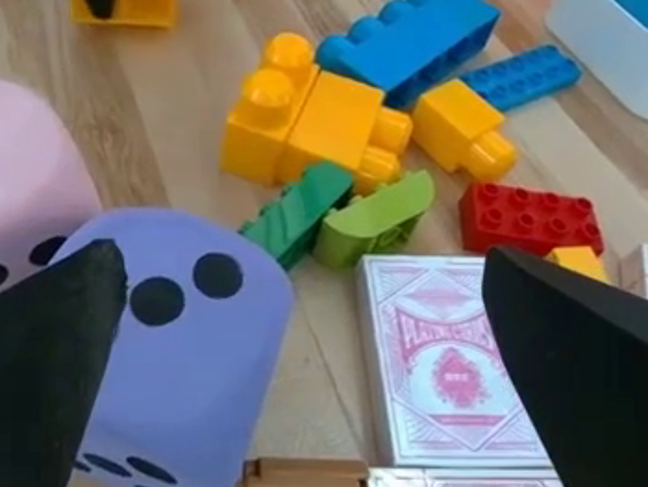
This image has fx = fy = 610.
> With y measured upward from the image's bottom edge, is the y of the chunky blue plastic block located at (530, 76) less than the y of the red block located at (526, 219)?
No.
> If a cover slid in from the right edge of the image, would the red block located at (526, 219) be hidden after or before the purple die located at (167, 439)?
Before.
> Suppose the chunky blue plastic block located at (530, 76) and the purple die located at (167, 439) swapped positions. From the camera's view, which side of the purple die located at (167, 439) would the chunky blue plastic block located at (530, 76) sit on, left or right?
Left.
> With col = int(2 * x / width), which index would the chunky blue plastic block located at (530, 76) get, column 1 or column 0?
Column 1.
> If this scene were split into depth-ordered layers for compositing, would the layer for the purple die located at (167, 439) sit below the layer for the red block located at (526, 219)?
No.
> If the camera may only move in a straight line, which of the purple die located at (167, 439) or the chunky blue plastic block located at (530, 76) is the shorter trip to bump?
The purple die.
